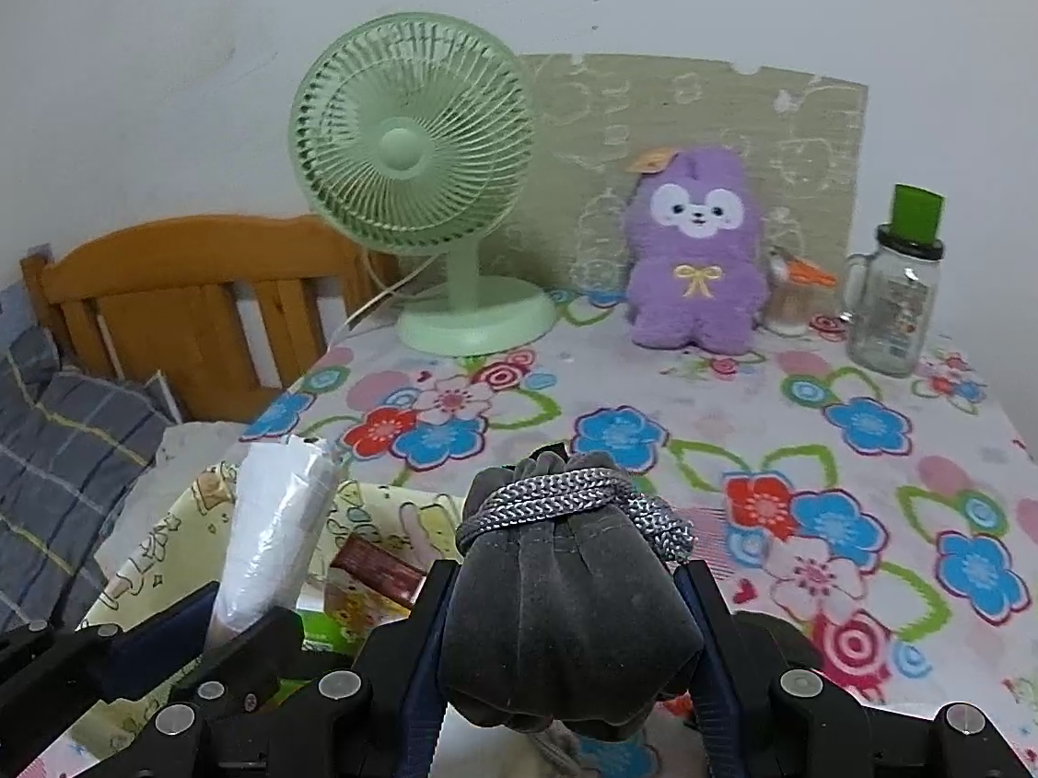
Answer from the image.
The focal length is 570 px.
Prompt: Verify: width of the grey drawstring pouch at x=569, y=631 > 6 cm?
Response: No

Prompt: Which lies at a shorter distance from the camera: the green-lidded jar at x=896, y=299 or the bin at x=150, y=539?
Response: bin

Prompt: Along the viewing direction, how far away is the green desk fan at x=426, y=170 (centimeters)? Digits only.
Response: 40.3

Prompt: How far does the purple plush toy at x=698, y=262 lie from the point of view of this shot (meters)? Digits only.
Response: 0.509

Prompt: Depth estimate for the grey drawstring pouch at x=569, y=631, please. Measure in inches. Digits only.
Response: 3.6

